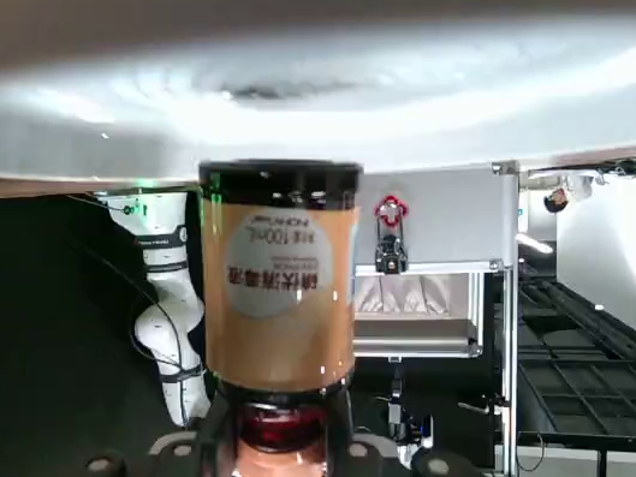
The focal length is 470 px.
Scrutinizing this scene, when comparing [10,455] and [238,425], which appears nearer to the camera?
[238,425]

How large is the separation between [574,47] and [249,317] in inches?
3.59

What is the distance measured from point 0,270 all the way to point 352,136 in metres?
0.954

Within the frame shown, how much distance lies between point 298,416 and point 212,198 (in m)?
0.060

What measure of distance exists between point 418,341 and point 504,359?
1205mm

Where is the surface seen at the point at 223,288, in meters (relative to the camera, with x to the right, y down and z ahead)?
(-0.024, 0.013, 0.116)

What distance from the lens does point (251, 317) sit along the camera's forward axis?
113 millimetres

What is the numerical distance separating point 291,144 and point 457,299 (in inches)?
21.66

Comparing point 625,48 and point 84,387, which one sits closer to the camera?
point 625,48

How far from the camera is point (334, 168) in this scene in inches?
4.31

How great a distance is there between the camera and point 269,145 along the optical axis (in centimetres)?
19.9

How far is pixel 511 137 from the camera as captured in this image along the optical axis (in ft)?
0.585

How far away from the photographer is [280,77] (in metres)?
0.110

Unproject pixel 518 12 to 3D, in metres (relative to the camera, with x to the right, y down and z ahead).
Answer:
(0.021, -0.023, 0.049)

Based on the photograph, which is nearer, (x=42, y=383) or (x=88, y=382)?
(x=42, y=383)

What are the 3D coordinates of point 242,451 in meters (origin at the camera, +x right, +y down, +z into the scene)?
(-0.021, 0.060, 0.127)

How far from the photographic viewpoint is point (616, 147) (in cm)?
15.0

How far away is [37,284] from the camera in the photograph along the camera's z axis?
975 millimetres

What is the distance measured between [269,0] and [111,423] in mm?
1292

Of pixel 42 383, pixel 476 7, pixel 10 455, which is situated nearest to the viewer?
pixel 476 7

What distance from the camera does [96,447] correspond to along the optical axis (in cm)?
108.2

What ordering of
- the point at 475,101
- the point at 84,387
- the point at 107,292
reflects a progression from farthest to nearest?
1. the point at 107,292
2. the point at 84,387
3. the point at 475,101

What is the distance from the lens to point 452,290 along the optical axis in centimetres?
68.7
